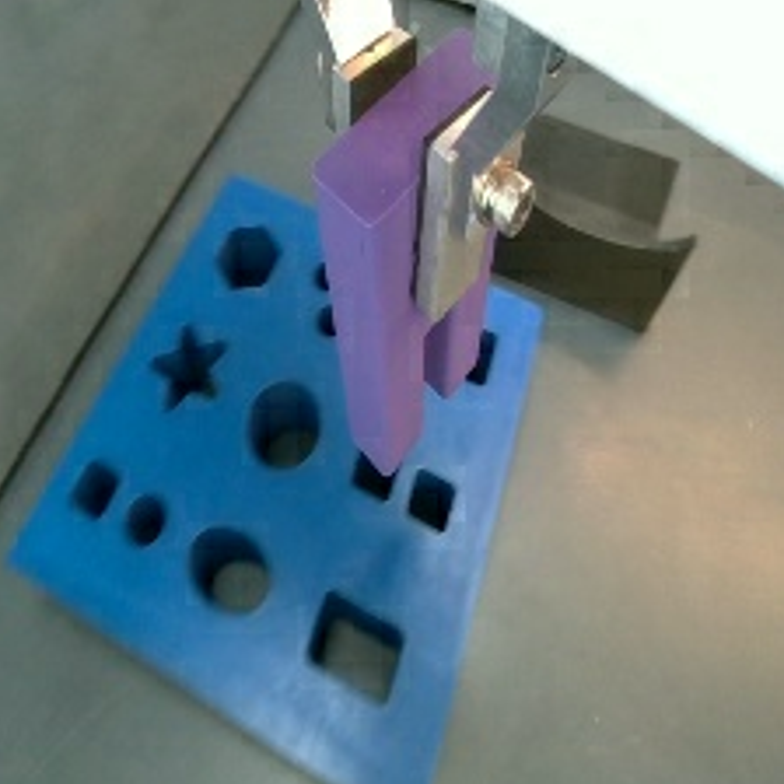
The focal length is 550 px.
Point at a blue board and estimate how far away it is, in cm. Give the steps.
Pixel: (215, 512)
Opposite edges: (109, 384), (481, 570)
Span in pixels = sqrt((481 - 109)^2 + (570 - 384)^2) = 416 px
Real span ≈ 22.7 cm
Distance from the camera = focal length * real span / span in pixels = 550 * 22.7 / 416 = 30.0 cm
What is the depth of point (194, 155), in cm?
47.0
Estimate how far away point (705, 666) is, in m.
0.310
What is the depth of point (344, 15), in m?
0.131
